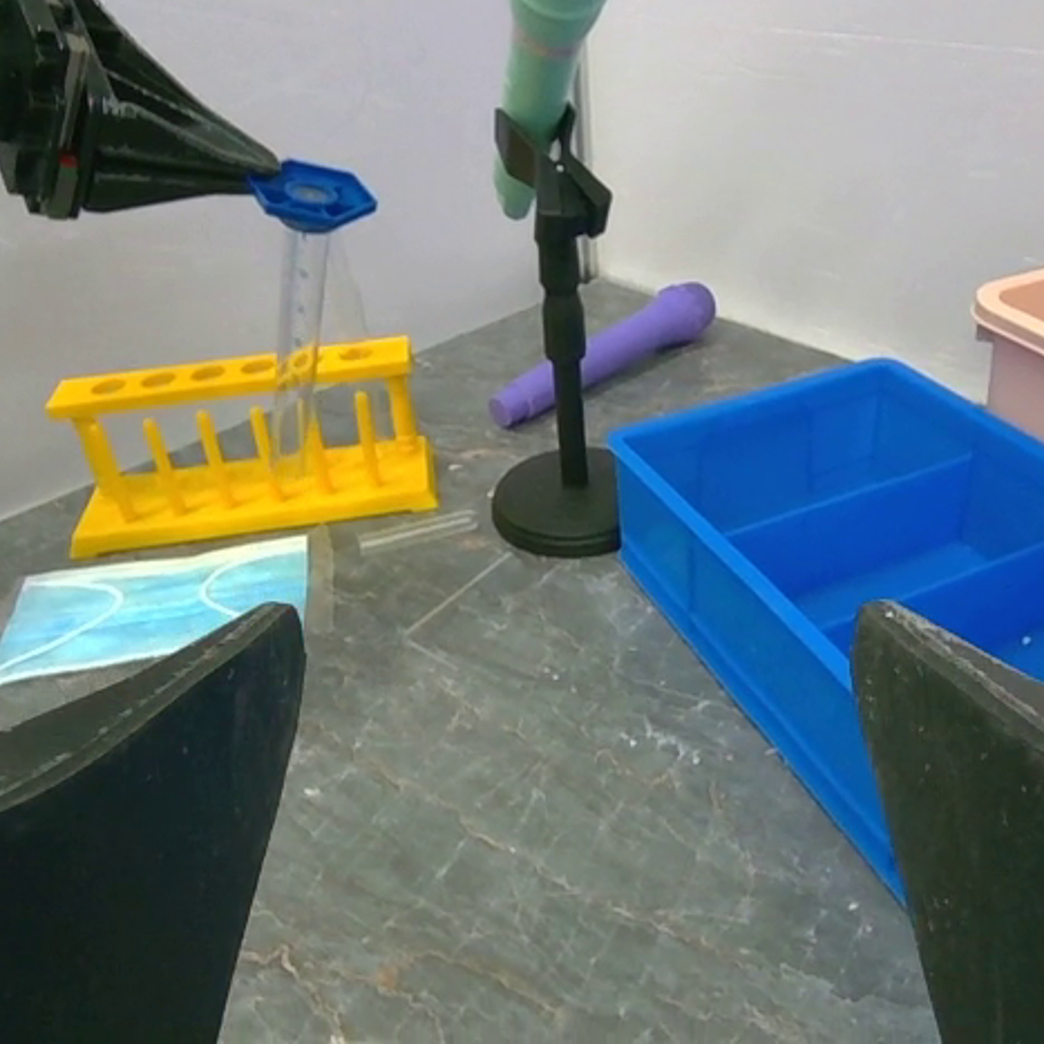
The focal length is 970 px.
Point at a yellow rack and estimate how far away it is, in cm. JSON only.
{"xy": [217, 497], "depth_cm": 64.1}
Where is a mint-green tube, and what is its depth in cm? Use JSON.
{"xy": [539, 83], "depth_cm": 46.6}
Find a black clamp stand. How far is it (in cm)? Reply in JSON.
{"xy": [553, 501], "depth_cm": 61.1}
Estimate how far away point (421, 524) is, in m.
0.618
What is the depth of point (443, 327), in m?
0.949
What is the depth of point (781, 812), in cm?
42.3
